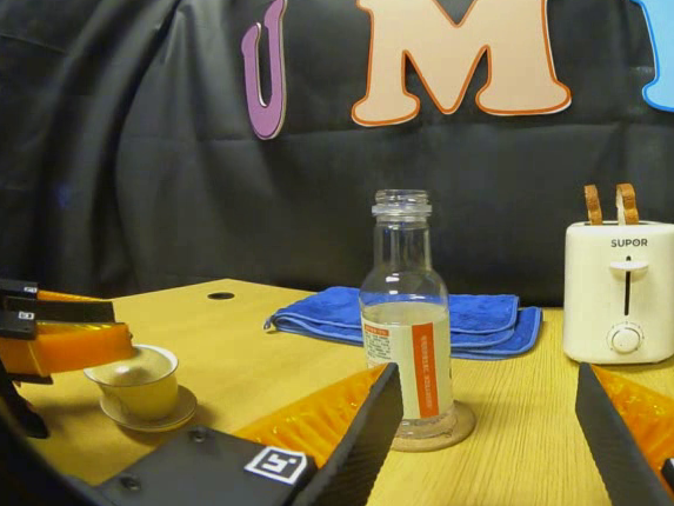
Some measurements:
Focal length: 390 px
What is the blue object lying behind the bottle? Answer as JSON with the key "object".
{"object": "folded blue towel"}

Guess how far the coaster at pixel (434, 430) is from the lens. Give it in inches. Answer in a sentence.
The coaster at pixel (434, 430) appears at a camera distance of 9.7 inches.

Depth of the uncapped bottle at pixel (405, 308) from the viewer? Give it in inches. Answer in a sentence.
The camera is separated from the uncapped bottle at pixel (405, 308) by 9.1 inches.

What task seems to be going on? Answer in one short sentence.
The gripper seems to be reaching for the bottle on the table.

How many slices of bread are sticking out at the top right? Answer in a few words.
Two slices.

